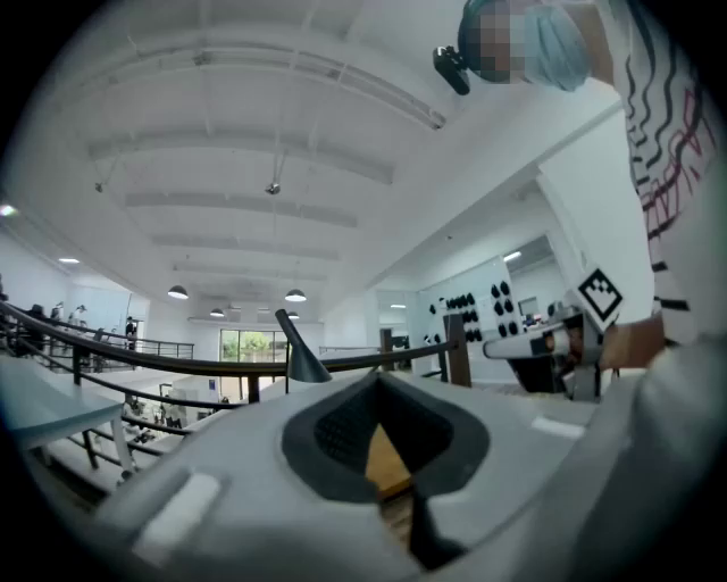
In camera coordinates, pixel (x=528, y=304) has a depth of 3.97 meters.
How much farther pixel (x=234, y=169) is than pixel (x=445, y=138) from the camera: 0.51 meters.
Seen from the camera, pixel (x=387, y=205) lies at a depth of 3.03 meters.
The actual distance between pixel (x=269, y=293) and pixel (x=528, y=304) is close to 9.33 meters.
